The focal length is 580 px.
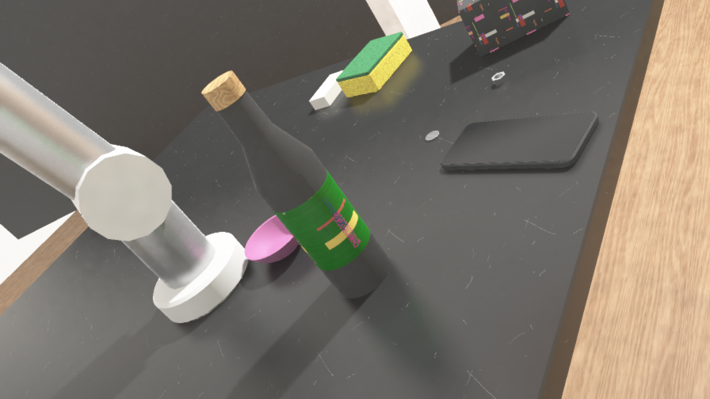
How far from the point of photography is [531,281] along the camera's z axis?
0.446 meters

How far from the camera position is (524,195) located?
528mm

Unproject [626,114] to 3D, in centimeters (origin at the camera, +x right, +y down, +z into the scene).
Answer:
(26.0, -8.2, 55.6)

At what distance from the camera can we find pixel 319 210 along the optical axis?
1.623 ft

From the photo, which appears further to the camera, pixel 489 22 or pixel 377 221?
pixel 489 22

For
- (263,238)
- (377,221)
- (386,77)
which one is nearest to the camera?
(377,221)

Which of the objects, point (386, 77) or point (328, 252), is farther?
point (386, 77)

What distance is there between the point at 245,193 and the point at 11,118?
377mm

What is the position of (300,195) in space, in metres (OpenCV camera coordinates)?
(-0.045, -0.004, 0.484)

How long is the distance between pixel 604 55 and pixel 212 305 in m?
0.520

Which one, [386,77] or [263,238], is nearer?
[263,238]

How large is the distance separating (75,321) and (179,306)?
0.300 meters

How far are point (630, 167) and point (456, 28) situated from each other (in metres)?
1.029

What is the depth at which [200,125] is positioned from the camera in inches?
52.50

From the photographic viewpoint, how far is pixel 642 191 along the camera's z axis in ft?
5.292

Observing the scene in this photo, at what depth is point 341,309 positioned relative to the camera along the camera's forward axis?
21.46 inches

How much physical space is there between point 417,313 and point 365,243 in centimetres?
8.2

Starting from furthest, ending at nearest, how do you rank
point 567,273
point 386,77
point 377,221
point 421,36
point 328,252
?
point 421,36
point 386,77
point 377,221
point 328,252
point 567,273

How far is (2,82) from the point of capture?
0.547m

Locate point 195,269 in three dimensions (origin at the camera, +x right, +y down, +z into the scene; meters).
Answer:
(-0.185, 0.081, 0.672)

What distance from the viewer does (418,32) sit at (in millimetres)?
2645

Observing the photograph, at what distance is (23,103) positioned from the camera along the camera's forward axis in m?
0.557

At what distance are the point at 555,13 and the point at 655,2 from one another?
0.395 ft
